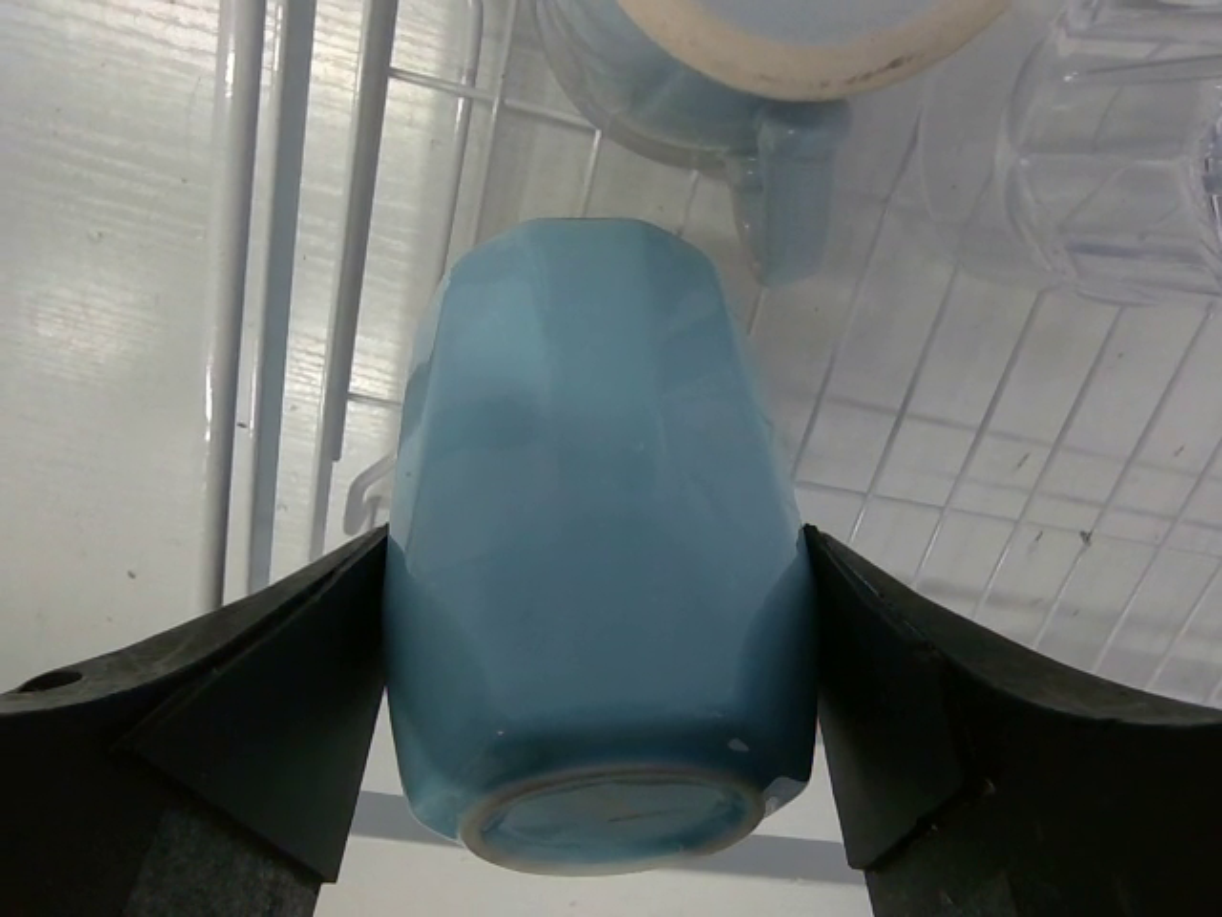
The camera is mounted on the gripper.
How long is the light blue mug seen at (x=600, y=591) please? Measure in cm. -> 12.1 cm
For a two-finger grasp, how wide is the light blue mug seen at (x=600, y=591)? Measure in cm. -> 6.6 cm
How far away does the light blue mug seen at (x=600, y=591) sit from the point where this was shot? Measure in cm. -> 10.4 cm
